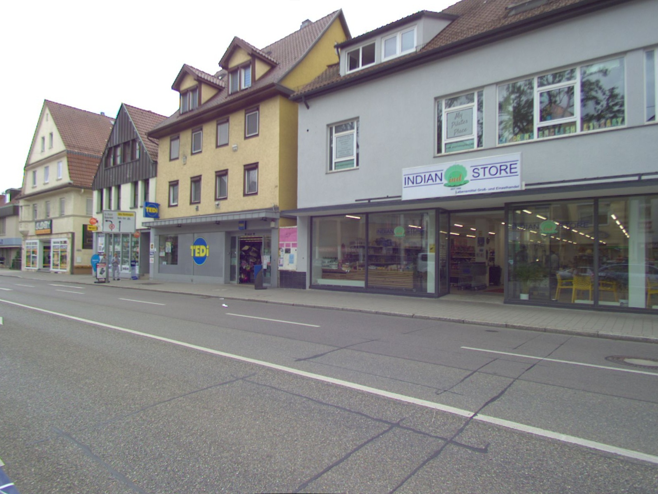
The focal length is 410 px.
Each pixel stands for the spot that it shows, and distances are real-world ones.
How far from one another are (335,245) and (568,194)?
375 inches

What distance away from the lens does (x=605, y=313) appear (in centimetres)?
1068

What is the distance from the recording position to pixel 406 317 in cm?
1063

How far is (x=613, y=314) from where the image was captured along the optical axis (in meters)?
10.7

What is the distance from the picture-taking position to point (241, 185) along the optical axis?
19.8 m

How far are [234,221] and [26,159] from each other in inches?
1259

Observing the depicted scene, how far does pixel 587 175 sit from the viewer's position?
11460mm

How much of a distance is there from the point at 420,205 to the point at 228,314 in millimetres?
7094

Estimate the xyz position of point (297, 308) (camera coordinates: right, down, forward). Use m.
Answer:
(-0.95, 1.81, 12.43)

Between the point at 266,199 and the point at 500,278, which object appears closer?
the point at 266,199

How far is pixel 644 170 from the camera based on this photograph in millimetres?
10785

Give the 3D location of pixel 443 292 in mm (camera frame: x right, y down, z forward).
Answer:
(4130, 1611, 15279)

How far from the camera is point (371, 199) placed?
14.3m

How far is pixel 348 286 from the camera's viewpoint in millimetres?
16258

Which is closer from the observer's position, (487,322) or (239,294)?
(487,322)

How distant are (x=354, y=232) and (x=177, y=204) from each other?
10.7m

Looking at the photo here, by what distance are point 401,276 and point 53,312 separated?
11.2 meters

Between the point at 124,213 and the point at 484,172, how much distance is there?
19009mm

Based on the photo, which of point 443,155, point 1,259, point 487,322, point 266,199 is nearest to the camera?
point 487,322

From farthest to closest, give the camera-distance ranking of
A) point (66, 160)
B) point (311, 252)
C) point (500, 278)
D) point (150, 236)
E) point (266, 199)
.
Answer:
point (66, 160), point (150, 236), point (500, 278), point (266, 199), point (311, 252)

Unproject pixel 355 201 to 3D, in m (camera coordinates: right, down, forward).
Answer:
(0.97, -1.68, 15.71)

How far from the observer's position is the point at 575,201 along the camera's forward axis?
42.5 feet

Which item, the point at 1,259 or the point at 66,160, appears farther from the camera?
the point at 1,259
